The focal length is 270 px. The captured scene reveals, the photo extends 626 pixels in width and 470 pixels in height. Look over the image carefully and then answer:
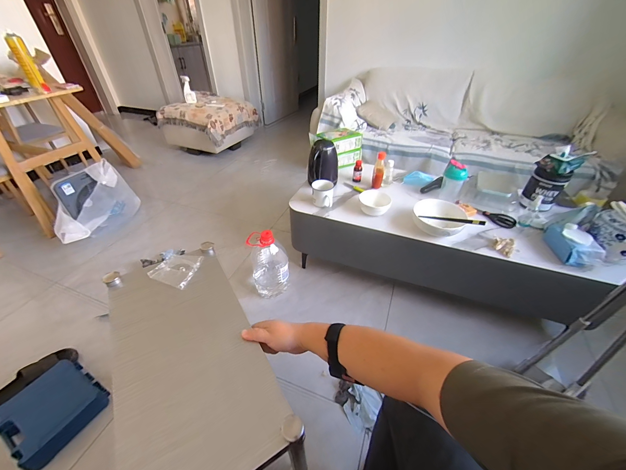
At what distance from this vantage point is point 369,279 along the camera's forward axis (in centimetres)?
134.1

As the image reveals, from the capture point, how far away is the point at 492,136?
6.378ft

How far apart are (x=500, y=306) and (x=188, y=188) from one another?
2147mm

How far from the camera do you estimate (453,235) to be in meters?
0.981

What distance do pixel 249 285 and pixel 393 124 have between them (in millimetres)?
1716

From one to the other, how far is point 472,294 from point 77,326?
1.664 m

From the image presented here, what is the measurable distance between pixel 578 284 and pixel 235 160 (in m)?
2.470

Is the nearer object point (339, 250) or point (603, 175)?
point (339, 250)

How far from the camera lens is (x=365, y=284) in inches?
52.42

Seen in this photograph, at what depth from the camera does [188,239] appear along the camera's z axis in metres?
1.513

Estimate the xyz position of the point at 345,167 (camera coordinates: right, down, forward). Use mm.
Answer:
(163, -342, 1351)

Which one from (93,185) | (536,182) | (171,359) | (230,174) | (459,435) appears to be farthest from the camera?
(230,174)

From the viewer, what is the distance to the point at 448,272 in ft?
3.527

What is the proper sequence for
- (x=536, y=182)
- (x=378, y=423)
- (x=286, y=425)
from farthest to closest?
(x=536, y=182) > (x=378, y=423) > (x=286, y=425)

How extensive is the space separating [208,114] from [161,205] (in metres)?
0.882

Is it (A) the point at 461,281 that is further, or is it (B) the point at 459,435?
(A) the point at 461,281

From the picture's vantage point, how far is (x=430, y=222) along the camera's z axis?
3.494ft

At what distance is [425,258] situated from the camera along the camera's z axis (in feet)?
3.492

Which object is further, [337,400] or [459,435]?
[337,400]

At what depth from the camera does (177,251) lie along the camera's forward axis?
56.40 inches

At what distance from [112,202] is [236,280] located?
3.027 ft

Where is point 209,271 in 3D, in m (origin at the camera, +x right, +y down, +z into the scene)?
(-0.239, 0.085, 0.614)

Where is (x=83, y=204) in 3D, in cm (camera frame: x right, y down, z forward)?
(-125.5, -16.4, 145.3)
